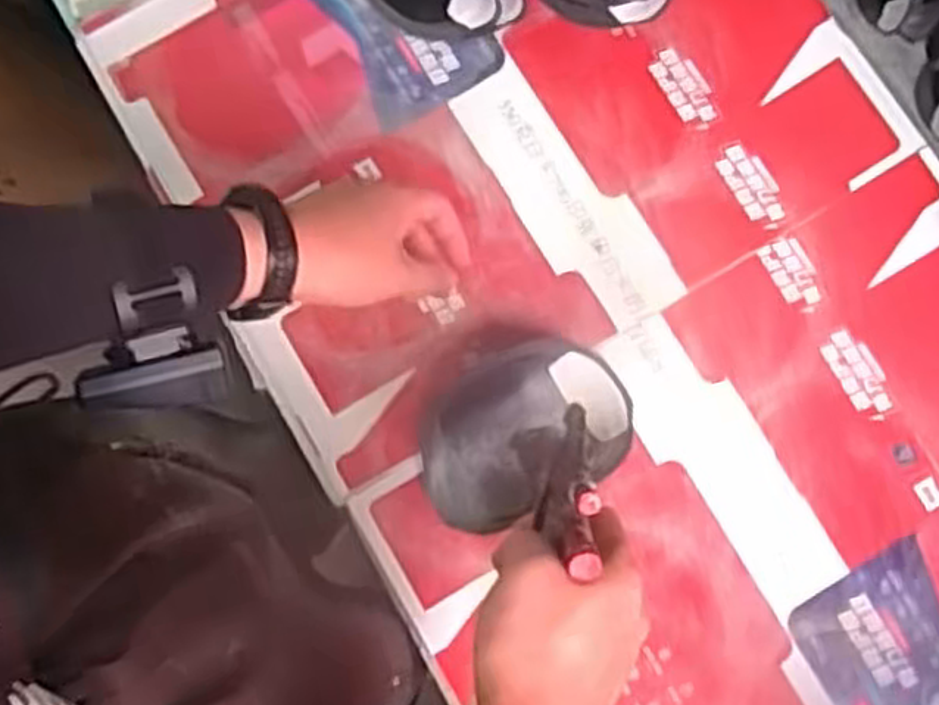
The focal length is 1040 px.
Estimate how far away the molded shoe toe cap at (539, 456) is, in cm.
68.2
